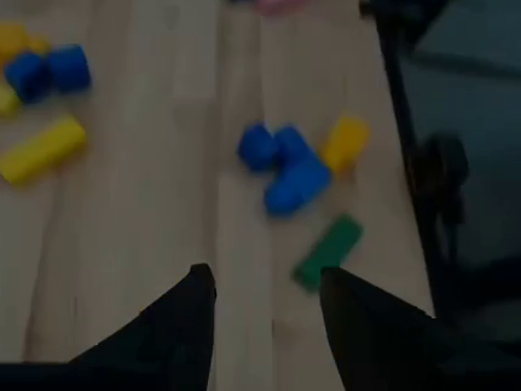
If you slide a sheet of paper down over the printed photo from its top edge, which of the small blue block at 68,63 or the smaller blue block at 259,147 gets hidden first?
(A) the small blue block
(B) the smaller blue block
A

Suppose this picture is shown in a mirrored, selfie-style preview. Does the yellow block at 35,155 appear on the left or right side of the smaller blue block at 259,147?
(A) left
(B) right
B

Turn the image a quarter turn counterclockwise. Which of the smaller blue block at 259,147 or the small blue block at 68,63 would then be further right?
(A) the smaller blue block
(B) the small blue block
A

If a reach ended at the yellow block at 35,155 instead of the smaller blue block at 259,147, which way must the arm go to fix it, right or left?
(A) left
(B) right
B

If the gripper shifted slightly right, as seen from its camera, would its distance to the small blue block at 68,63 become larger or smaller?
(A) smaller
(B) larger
B

